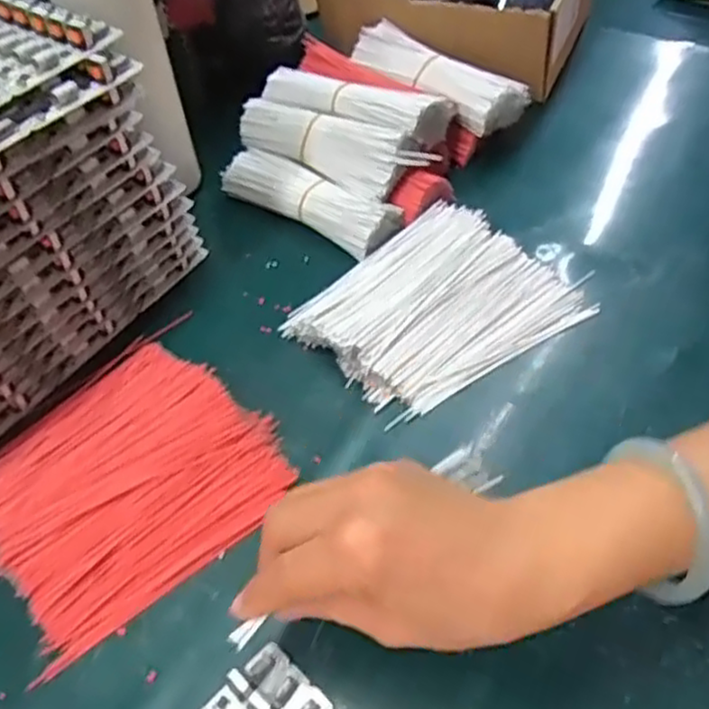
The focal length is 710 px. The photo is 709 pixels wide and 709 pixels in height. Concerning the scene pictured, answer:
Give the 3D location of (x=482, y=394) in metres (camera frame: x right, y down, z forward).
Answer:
(0.078, 0.025, 0.438)

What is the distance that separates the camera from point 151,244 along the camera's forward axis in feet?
1.579

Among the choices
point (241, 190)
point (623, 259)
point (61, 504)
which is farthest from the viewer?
point (241, 190)

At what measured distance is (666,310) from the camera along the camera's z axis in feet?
1.555

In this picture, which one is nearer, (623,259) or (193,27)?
(623,259)

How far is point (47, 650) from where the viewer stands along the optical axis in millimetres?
352

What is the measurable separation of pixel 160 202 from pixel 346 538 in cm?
28.9

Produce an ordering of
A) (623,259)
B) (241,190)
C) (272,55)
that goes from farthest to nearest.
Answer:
(272,55), (241,190), (623,259)

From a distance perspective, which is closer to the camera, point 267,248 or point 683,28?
point 267,248

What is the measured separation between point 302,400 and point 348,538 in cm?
18.1

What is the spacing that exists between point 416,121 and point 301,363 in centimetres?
19.2

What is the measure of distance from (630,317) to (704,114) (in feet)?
0.799

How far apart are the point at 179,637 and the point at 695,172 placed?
49.8 centimetres

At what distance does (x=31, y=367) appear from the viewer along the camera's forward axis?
44.1cm

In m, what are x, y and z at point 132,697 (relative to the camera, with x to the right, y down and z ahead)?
(-0.106, 0.163, 0.339)

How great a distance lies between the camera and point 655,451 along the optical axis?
302 millimetres

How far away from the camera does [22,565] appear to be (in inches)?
14.36

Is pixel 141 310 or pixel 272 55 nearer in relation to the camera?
pixel 141 310

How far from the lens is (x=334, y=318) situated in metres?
0.457

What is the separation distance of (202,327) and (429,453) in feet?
0.588

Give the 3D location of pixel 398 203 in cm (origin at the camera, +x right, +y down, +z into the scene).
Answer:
(3.2, -11.1, 52.6)

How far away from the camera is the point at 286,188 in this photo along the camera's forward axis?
1.762 feet

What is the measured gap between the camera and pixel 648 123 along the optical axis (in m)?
0.582
